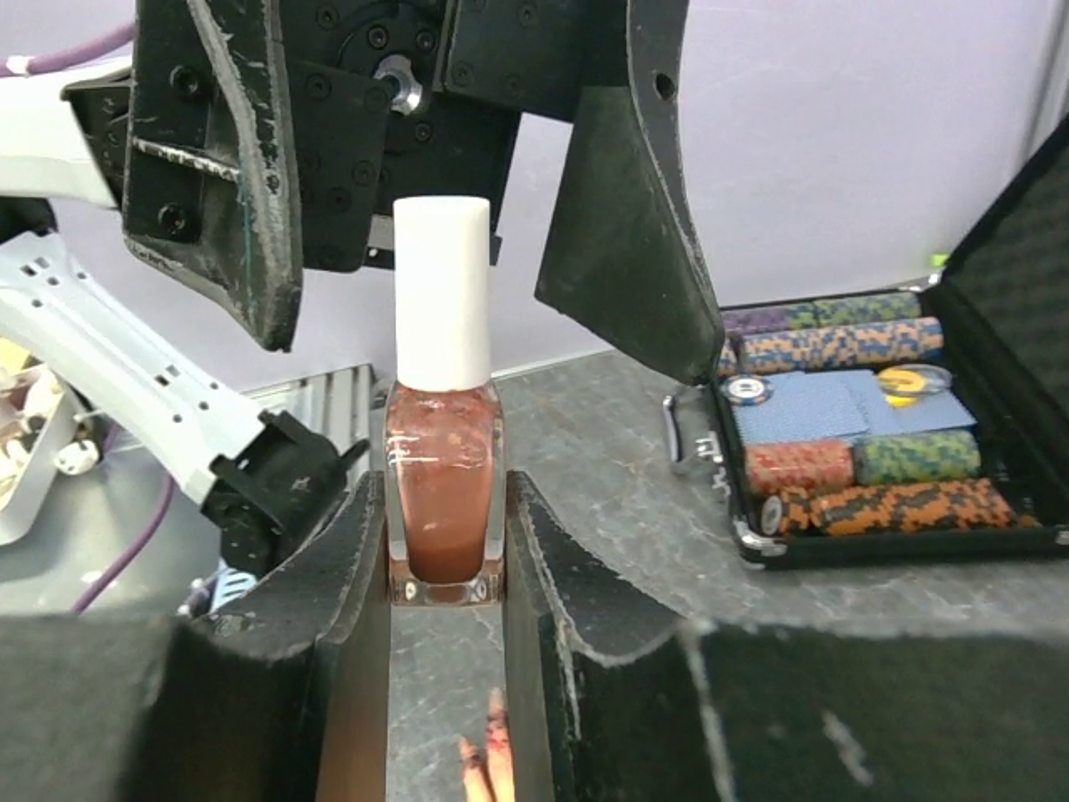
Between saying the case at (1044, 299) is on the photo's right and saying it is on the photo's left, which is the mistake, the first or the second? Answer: the second
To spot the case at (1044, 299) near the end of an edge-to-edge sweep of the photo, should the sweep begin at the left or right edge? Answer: left
